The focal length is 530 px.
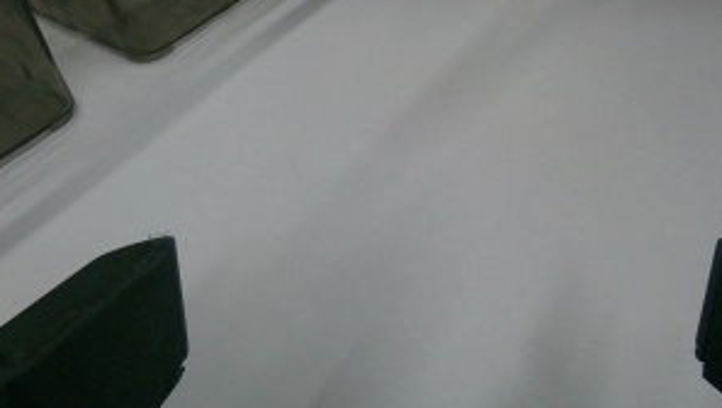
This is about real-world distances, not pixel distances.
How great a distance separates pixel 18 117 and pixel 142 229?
2.35 inches

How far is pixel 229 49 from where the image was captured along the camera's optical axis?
224 millimetres

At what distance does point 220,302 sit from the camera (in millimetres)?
148

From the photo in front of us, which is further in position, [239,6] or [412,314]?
[239,6]

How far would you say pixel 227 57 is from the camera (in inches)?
8.68

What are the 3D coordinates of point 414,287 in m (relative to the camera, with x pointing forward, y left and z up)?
(0.151, -0.016, -0.024)

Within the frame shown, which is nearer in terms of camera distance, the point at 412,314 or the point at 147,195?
the point at 412,314

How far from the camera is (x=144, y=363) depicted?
0.08m

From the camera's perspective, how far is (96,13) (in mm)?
207

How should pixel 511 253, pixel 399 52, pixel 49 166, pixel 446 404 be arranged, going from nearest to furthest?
pixel 446 404
pixel 511 253
pixel 49 166
pixel 399 52

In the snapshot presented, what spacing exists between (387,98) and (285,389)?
118 millimetres

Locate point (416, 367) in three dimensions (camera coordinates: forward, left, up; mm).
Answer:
(136, -15, -43)

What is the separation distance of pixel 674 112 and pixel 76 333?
21.7 centimetres

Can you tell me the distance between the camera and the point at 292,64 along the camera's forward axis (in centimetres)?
21.8

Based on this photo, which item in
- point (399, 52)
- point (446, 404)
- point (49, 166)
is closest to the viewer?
point (446, 404)

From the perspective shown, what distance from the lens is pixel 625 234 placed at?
0.539 ft

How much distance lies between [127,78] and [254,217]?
8.8cm

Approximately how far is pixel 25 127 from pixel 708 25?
11.45 inches

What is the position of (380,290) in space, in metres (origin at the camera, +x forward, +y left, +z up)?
(0.151, -0.006, -0.025)

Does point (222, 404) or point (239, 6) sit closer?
point (222, 404)

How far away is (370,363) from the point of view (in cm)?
13.7

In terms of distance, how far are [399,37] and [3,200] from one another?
0.16 meters

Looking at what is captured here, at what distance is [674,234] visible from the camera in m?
0.16
